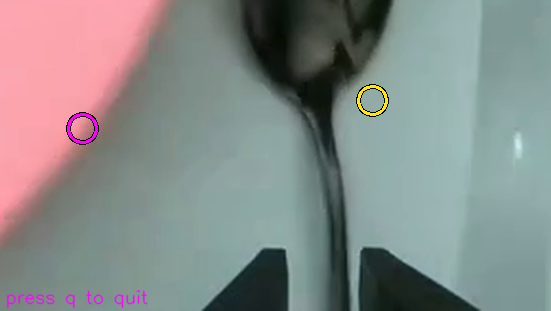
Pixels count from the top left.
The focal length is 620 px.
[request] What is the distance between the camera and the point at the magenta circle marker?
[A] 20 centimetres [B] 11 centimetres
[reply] [B] 11 centimetres
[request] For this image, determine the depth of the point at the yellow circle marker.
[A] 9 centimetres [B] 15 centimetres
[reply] [B] 15 centimetres
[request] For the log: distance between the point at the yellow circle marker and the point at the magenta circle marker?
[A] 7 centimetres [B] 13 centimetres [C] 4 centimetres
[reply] [A] 7 centimetres
